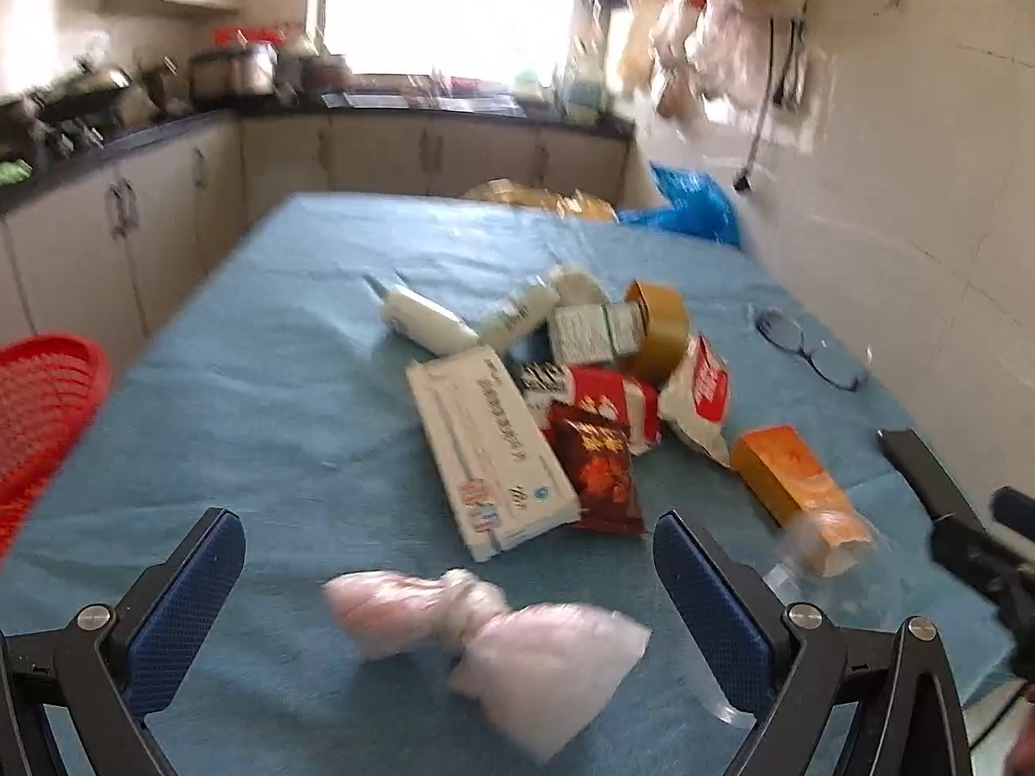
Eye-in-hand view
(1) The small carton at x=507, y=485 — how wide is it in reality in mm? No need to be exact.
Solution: 49
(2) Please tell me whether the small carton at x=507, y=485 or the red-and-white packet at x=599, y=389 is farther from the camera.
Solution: red-and-white packet
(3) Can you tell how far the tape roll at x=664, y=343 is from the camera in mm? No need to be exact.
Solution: 284
